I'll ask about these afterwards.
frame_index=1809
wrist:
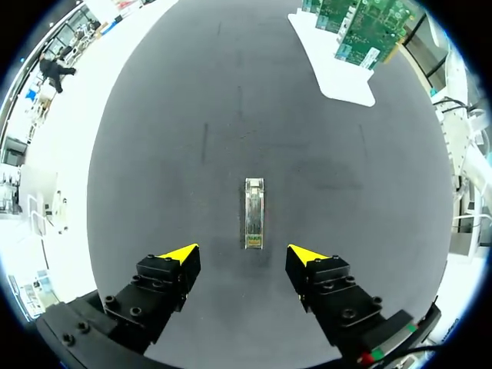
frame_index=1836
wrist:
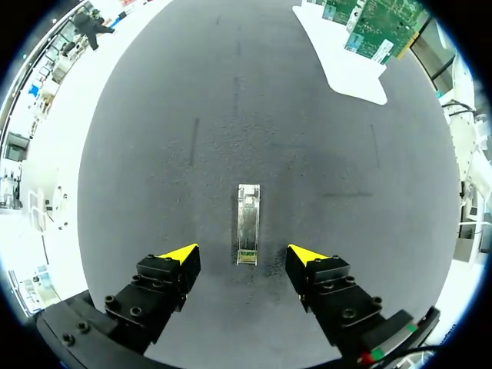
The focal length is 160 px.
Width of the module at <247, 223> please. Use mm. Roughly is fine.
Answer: about 16 millimeters
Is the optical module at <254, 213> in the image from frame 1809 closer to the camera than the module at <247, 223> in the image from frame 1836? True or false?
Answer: false
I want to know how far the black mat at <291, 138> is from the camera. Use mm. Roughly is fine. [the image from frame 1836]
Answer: about 118 millimeters
